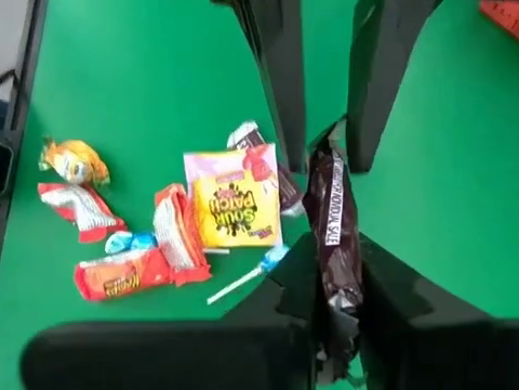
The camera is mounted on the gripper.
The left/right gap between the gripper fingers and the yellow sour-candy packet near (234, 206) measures 6 centimetres to the left.
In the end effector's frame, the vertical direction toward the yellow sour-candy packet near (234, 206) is down.
